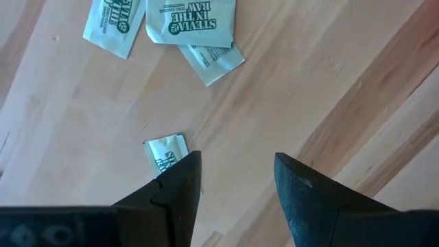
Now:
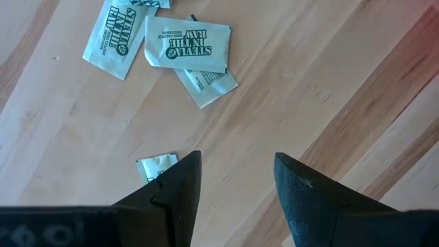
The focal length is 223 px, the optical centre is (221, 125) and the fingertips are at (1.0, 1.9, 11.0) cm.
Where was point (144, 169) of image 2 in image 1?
[152, 151]
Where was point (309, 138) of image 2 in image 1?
[320, 113]
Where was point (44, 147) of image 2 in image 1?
[50, 132]
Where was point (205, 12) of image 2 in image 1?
out of view
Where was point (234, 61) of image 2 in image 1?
[241, 34]
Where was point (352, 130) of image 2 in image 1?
[367, 104]
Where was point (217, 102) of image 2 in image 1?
[224, 79]
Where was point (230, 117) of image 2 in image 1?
[238, 94]
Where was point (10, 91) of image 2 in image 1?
[13, 75]
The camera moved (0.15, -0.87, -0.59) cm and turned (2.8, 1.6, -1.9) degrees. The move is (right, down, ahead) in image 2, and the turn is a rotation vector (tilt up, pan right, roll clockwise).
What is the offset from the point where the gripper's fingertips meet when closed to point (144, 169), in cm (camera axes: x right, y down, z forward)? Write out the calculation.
Same point in image 1: (152, 151)
Lens distortion: small
Without the rotation = (152, 151) rotated by (-2.8, -1.6, 1.9) degrees = (144, 160)
Parallax in y = 160 - 169 = -9 px, too small to triangulate
Estimated depth ≈ 19.2 cm
Right of the camera = (x - centre x) · depth / focal length = (144 - 221) · 19.2 / 223 = -6.6 cm
Down from the camera = (y - centre y) · depth / focal length = (169 - 125) · 19.2 / 223 = 3.8 cm
From the fingertips = (right, down, depth) - fingertips = (-6.6, 3.8, 19.2) - (1.0, 1.9, 11.0) = (-7.6, 1.9, 8.2) cm
Between the fingers? no
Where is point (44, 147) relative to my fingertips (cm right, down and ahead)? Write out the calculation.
Same point in image 1: (50, 132)
Lens distortion: small
Without the rotation = (50, 132) rotated by (-2.8, -1.6, 1.9) degrees = (39, 137)
Parallax in y = 137 - 147 = -10 px
Pixels from centre = 137 - 125 = 12 px
Depth = (focal length · move down - pixels from centre · move ahead) / parallax = (223 · (-0.87) - 12 · (-0.59)) / (-10) = (-194.01 - (-7.08)) / (-10) = -186.93 / (-10) = 18.7 cm
Right of the camera ≈ -15.0 cm
Down from the camera ≈ 1.8 cm
From the fingertips = (right, down, depth) - fingertips = (-15.0, 1.8, 18.7) - (1.0, 1.9, 11.0) = (-16.0, -0.1, 7.7) cm
Between the fingers? no
